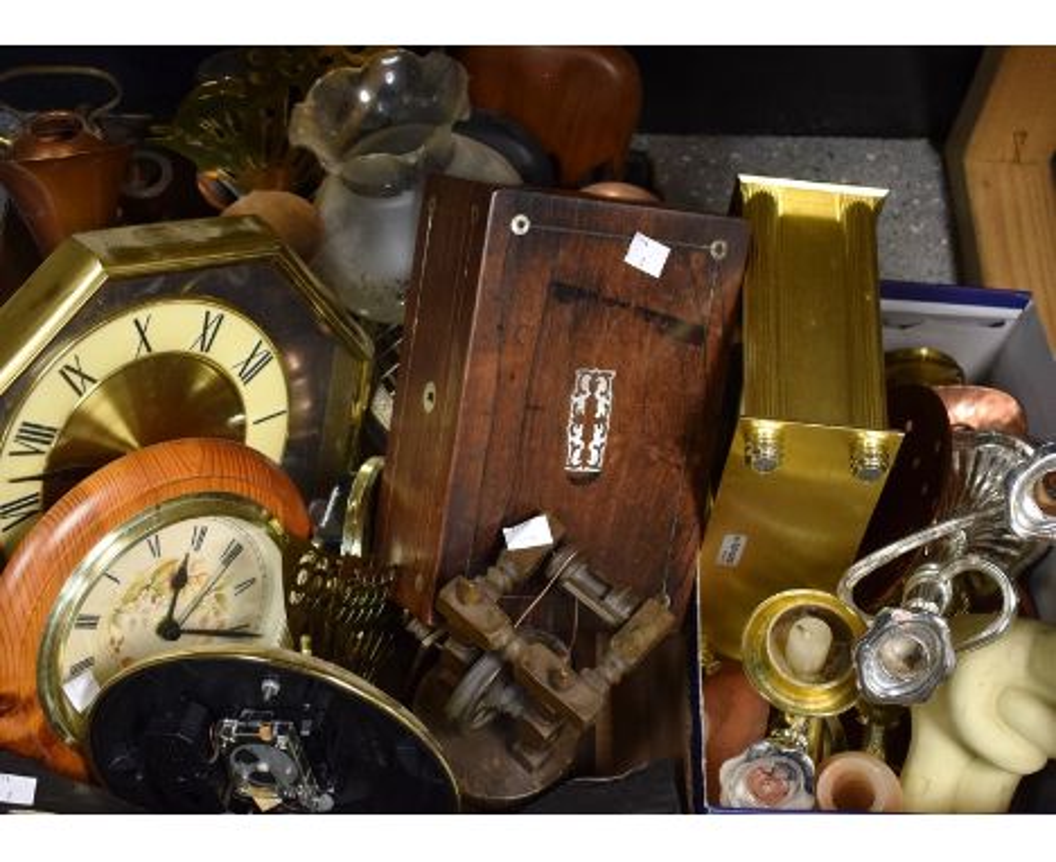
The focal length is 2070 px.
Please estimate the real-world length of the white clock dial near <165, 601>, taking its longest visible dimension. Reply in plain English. Around 14.6 centimetres, longest side.
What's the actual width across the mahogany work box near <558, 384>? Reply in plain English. Close to 24.8 centimetres.
